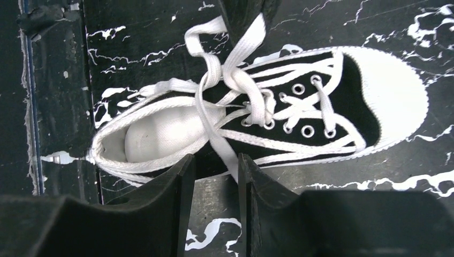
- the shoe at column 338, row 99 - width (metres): 0.08
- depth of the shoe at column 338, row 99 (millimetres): 167
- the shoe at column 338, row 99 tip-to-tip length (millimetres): 225
